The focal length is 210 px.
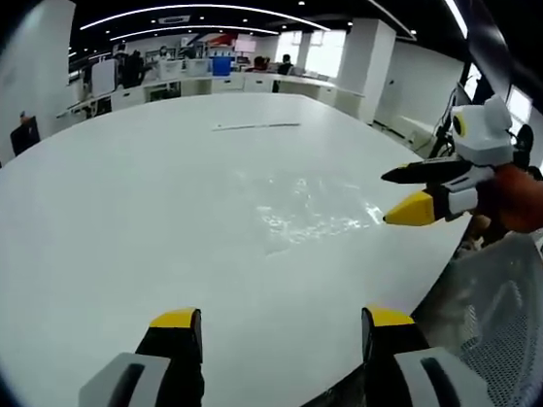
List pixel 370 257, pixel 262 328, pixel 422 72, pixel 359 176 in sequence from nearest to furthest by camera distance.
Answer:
pixel 262 328, pixel 370 257, pixel 359 176, pixel 422 72

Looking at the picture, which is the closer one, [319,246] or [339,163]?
[319,246]

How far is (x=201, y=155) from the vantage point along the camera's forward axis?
1.345 feet

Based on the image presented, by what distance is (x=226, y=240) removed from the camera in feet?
0.816

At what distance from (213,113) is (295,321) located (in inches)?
27.92

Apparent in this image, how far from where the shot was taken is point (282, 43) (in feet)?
16.517

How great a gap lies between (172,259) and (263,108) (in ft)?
2.444

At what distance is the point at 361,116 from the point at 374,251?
13.449 feet

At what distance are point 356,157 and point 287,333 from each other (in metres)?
0.478

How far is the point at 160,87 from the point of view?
9.661ft

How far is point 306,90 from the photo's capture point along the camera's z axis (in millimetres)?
2739

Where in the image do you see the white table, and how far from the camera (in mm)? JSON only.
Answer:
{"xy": [109, 205], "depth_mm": 264}

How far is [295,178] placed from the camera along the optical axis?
381 millimetres

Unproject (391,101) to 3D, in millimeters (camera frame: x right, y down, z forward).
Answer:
(2706, -2388, 3686)

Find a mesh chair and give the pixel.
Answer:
[497, 312]

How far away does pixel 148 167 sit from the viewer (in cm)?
35.9

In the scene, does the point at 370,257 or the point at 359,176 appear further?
the point at 359,176

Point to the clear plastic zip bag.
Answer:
[308, 203]

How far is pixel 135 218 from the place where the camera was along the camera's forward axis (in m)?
0.254

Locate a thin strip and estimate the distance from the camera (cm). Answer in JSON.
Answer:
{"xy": [254, 126], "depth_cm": 59.0}

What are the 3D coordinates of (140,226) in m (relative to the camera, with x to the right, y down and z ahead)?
(-0.183, 0.029, 0.243)
